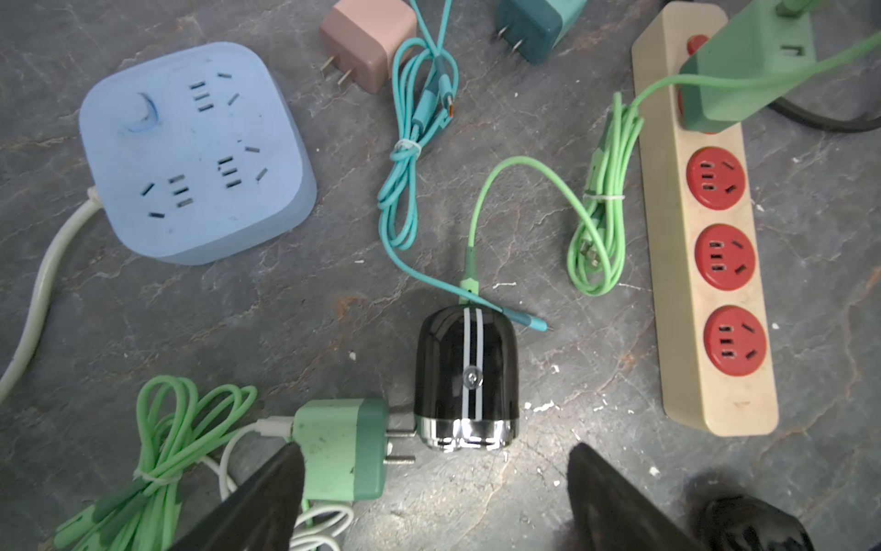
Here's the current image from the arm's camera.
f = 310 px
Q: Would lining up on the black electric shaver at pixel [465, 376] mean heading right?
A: Yes
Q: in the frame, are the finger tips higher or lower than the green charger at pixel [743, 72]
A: Lower
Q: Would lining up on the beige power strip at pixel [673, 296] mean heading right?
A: Yes
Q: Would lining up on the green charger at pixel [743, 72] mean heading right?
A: Yes
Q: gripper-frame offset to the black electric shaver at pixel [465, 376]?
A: Right: 14 millimetres, down: 24 millimetres and forward: 56 millimetres
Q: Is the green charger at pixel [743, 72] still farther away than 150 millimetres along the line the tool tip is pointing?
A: No
